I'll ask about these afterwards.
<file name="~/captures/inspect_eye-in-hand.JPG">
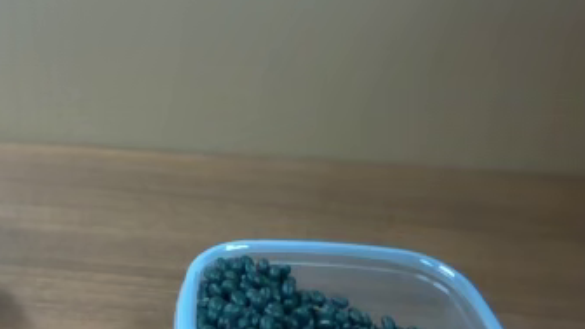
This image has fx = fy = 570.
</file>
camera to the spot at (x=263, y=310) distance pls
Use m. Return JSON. {"estimate_m": 0.292}
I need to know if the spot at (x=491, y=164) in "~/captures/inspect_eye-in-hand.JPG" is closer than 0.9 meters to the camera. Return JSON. {"estimate": true}
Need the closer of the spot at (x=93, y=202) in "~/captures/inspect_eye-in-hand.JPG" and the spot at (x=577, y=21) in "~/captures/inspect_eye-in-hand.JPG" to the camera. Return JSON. {"estimate": "spot at (x=93, y=202) in \"~/captures/inspect_eye-in-hand.JPG\""}
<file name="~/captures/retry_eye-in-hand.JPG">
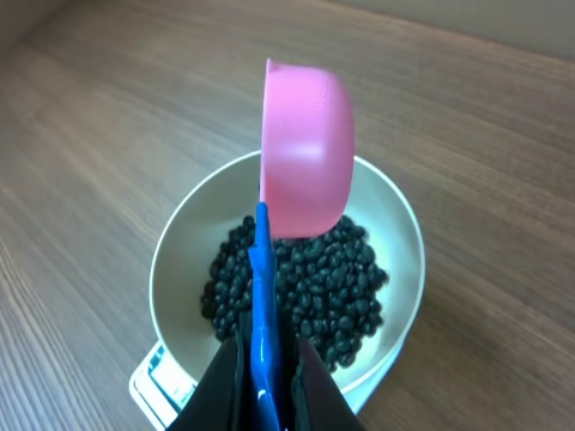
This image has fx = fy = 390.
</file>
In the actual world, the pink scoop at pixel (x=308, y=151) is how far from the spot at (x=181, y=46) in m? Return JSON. {"estimate_m": 0.493}
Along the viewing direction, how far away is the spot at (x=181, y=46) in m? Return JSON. {"estimate_m": 0.548}
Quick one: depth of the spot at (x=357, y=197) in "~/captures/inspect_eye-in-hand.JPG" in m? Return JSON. {"estimate_m": 0.573}
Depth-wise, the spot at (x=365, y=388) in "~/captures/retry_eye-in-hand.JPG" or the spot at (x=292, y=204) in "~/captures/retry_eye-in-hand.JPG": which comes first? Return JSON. {"estimate": "spot at (x=292, y=204) in \"~/captures/retry_eye-in-hand.JPG\""}
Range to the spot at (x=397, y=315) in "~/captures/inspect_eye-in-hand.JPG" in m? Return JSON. {"estimate_m": 0.353}
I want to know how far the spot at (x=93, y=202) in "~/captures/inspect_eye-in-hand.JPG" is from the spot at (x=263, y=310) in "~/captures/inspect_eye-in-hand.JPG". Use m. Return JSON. {"estimate_m": 0.267}
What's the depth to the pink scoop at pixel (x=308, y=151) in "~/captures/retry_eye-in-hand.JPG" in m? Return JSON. {"estimate_m": 0.138}
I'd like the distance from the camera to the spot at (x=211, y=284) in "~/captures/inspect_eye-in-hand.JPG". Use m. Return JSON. {"estimate_m": 0.300}
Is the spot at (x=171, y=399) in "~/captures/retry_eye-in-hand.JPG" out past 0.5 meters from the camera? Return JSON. {"estimate": false}
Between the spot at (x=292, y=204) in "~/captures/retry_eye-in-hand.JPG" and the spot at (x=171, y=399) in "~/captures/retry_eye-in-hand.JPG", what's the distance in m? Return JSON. {"estimate_m": 0.227}
